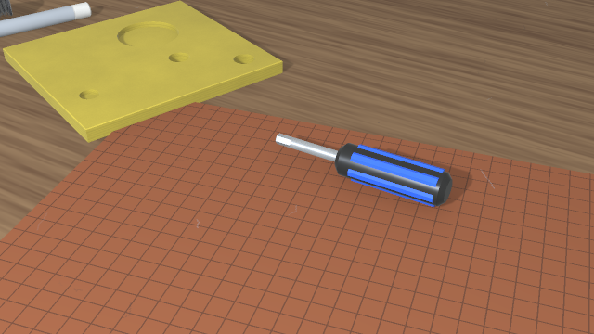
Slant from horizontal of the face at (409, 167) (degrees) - 8 deg
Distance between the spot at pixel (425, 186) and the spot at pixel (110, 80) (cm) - 23cm
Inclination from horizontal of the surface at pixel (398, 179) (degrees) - 68 deg
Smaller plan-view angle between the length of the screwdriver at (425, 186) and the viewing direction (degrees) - 61 deg
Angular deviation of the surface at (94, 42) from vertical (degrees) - 90 deg
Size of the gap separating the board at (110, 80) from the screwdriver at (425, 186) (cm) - 8cm
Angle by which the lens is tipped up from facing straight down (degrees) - 55 deg
